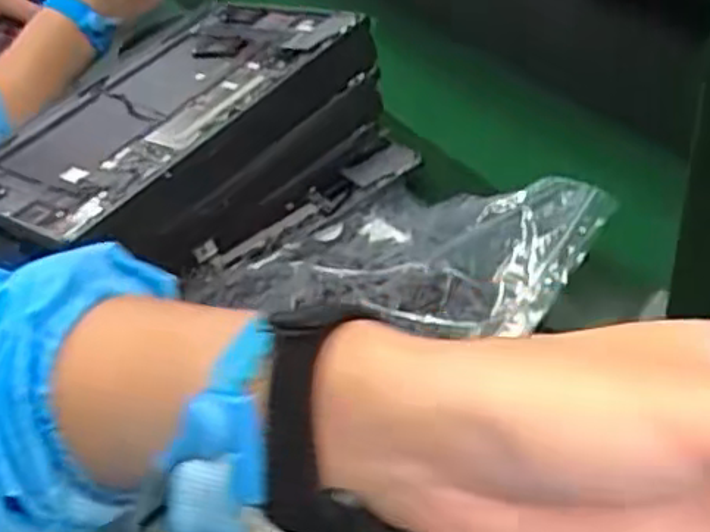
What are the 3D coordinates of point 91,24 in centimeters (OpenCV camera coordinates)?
(-22.1, -20.4, 70.1)

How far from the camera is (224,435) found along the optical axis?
233 mm

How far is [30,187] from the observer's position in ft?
1.646

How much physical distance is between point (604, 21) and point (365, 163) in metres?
0.501

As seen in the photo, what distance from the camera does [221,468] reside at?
0.768ft

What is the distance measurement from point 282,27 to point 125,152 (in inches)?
6.00

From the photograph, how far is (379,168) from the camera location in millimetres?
581

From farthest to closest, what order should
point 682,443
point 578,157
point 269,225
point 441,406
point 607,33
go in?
point 607,33, point 578,157, point 269,225, point 441,406, point 682,443

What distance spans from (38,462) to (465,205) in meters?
0.316

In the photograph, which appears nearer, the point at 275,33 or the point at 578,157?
the point at 275,33

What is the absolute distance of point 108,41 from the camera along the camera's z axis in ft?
2.306

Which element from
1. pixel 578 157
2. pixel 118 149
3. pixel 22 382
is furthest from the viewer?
pixel 578 157

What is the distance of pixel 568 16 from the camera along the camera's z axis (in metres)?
0.968

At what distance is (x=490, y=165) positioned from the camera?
26.99 inches

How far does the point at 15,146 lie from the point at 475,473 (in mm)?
448

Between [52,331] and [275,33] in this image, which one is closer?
[52,331]

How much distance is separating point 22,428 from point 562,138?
0.531 m

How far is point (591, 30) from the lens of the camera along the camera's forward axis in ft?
3.147

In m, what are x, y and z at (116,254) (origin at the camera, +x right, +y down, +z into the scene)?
(-0.095, -0.004, 0.334)

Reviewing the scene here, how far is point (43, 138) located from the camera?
53.6 cm

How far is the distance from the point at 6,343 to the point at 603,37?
837mm

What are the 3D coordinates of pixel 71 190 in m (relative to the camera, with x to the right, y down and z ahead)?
(-0.161, -0.043, 0.476)

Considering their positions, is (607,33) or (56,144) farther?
(607,33)
